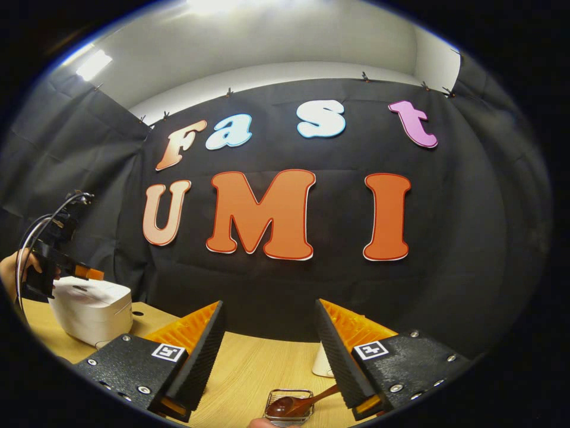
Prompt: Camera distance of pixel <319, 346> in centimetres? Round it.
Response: Along the camera's viewing axis, pixel <319, 346> is 51cm out.

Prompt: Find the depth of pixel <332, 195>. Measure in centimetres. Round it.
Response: Pixel <332, 195> sits 57cm from the camera.

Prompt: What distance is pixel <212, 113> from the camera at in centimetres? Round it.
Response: Seen from the camera, pixel <212, 113> lies at a depth of 83cm.

